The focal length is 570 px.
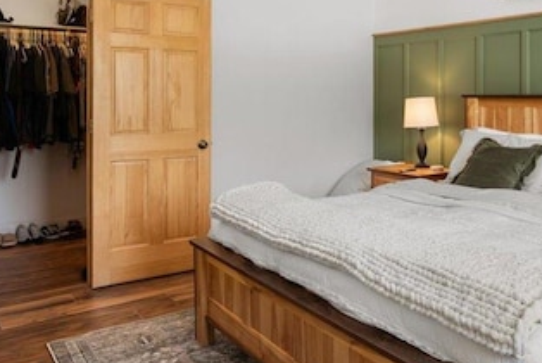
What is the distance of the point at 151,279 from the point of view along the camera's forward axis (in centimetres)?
433

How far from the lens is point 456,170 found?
363cm

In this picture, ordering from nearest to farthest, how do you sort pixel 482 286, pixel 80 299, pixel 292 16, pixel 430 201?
pixel 482 286
pixel 430 201
pixel 80 299
pixel 292 16

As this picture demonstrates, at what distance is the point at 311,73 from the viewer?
501 centimetres

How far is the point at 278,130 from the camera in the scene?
16.1 feet

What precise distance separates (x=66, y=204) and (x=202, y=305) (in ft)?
10.8

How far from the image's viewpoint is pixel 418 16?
4.73m

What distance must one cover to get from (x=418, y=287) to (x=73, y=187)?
4.81 meters

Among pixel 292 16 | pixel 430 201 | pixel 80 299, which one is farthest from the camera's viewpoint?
pixel 292 16

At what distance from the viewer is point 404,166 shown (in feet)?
15.1

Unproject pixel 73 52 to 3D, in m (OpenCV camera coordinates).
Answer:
(-1.73, -1.17, 5.44)

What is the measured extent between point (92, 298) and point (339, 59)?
274cm

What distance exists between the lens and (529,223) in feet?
7.66

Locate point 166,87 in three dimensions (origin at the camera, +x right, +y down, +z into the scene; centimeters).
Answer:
(-72, -68, 422)

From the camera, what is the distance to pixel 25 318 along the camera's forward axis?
3.70 m

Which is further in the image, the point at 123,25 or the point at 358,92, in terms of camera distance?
the point at 358,92

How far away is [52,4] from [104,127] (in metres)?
2.29

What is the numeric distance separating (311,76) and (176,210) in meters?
1.63

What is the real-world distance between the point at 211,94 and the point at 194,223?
98 centimetres

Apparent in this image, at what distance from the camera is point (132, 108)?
4.12m

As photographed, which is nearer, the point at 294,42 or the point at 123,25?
the point at 123,25

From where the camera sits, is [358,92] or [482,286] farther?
[358,92]

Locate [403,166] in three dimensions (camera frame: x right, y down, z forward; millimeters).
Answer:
(1081, -117, 4597)
